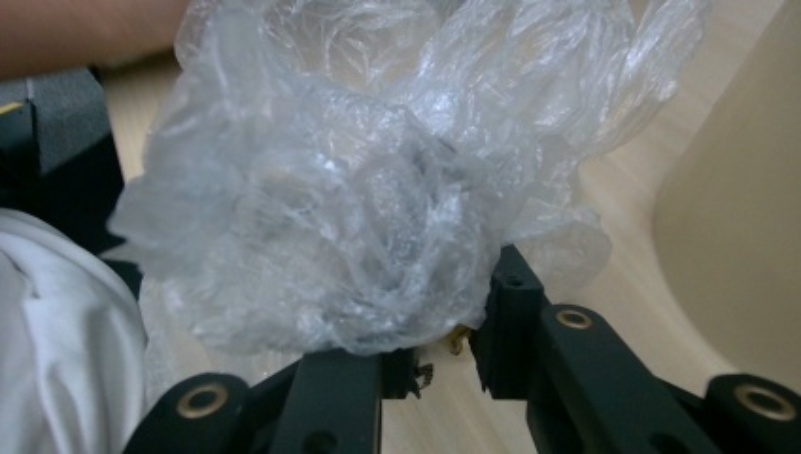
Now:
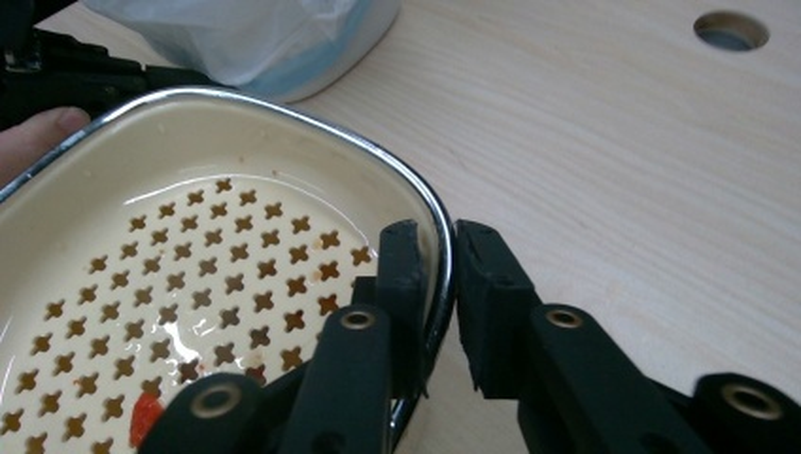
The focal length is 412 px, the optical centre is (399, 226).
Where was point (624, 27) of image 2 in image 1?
out of view
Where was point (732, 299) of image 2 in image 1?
out of view
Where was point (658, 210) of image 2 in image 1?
out of view
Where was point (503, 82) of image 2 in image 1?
out of view
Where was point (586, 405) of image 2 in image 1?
on the gripper
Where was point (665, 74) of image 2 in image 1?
out of view
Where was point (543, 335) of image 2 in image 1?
on the gripper
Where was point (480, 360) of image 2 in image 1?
on the gripper
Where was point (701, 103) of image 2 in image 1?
out of view
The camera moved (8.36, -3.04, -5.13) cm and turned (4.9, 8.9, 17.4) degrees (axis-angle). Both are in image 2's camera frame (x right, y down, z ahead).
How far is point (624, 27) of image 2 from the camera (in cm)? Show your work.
Same point in image 1: out of view, so can't triangulate
Estimated depth ≈ 32.4 cm
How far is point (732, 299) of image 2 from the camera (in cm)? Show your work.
Same point in image 1: out of view, so can't triangulate
Estimated depth ≈ 21.3 cm
